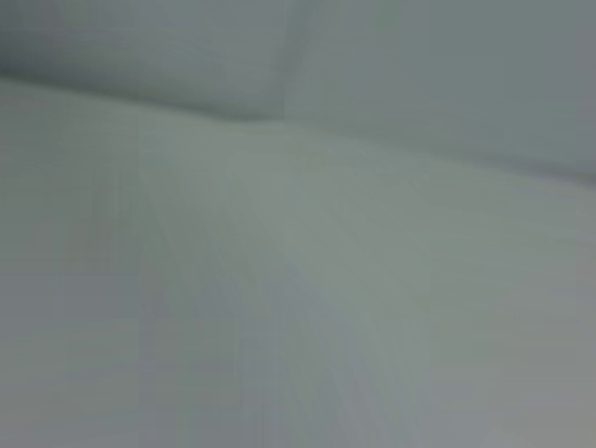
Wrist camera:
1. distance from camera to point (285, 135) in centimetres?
97.1 centimetres
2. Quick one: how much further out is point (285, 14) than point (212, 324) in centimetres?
31.9 centimetres
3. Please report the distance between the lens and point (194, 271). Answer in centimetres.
68.6 centimetres
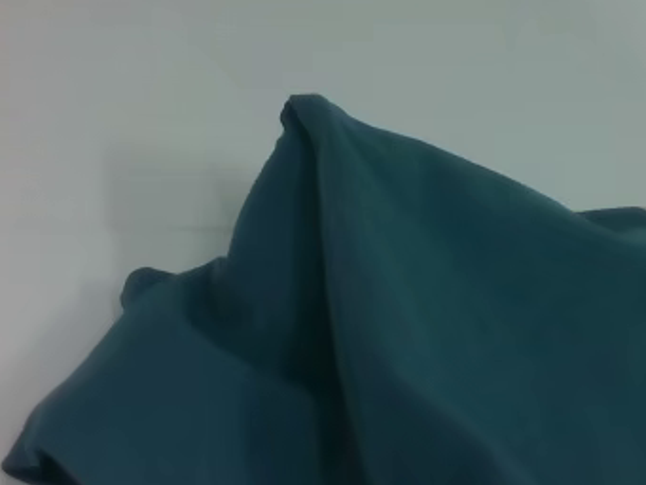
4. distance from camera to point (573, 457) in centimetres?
30.1 centimetres
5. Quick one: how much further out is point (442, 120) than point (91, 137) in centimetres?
6.7 centimetres
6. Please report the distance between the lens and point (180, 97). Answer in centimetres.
41.2 centimetres
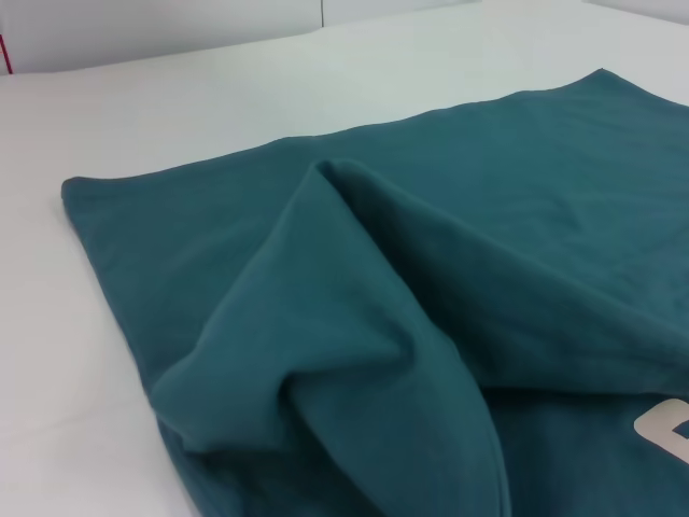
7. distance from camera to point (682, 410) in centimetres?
29.1 centimetres
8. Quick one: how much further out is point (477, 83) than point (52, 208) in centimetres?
20.9 centimetres
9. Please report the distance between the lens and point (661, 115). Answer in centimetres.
58.3 centimetres
